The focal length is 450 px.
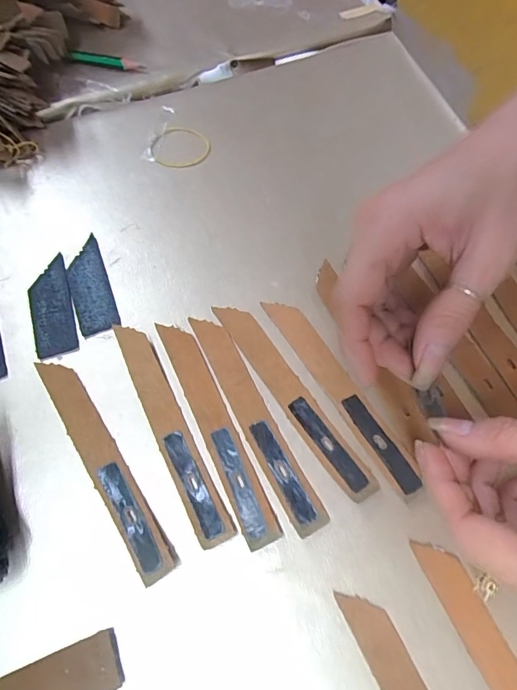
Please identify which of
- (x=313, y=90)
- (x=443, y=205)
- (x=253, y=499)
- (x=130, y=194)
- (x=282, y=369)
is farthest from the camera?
(x=313, y=90)

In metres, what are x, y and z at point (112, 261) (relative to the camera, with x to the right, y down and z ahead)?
(-0.090, -0.051, 0.276)

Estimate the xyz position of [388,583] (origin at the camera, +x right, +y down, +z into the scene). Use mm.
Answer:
(58, 107, 202)

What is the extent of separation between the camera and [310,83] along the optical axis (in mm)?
338

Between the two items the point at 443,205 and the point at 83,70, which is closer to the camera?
the point at 443,205

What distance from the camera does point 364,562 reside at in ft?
0.673

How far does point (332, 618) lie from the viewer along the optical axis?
0.196 meters

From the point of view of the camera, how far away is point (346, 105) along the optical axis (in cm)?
32.5

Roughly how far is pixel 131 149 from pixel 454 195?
8.84 inches

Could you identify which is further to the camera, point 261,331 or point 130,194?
point 130,194

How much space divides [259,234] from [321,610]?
208mm

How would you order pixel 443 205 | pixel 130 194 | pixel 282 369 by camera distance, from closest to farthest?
pixel 443 205, pixel 282 369, pixel 130 194

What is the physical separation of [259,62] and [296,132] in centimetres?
8.1

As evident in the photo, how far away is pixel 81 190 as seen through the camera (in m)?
0.300

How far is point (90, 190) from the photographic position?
11.79 inches

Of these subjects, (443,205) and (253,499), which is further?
(253,499)

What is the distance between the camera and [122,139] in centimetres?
31.9

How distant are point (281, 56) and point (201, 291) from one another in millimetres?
221

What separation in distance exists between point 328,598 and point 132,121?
0.323 meters

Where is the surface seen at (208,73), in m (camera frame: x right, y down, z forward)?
(-0.038, -0.207, 0.343)

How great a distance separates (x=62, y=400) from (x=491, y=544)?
205 millimetres

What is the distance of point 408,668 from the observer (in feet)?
0.618

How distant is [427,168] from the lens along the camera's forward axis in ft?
0.663
